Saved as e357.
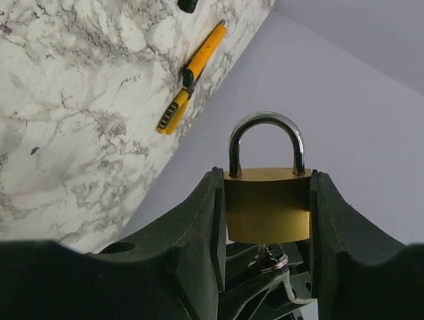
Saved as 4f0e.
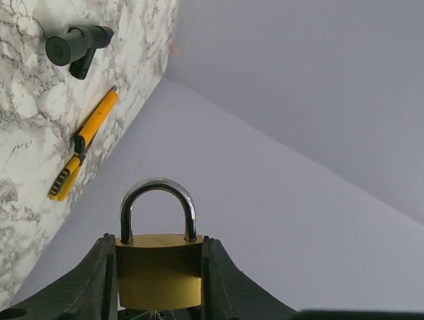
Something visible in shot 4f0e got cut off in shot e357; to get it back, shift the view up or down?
up

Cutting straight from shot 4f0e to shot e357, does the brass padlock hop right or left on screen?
right

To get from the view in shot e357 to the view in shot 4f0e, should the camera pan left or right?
right

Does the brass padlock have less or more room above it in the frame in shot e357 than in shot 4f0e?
less

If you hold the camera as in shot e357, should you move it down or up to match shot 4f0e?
up

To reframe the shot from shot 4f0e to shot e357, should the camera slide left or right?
left

